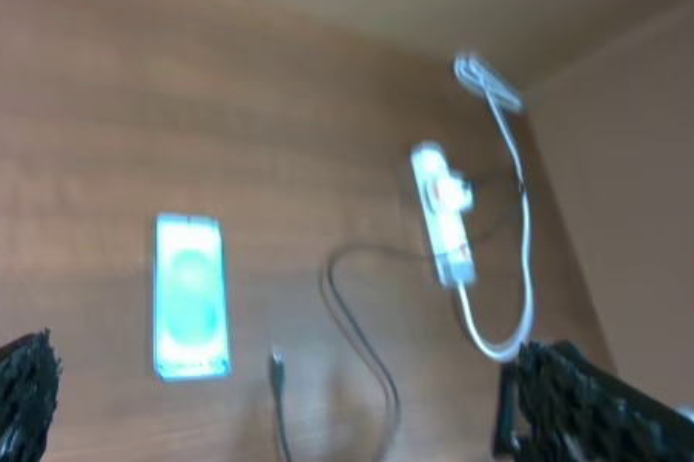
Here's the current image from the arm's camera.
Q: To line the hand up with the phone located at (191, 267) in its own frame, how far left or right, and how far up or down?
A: 4.2 inches to the left, then 8.4 inches down
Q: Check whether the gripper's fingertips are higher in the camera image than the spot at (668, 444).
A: Yes
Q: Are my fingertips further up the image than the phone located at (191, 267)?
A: No
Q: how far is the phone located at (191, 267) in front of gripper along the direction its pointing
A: Approx. 13.1 inches
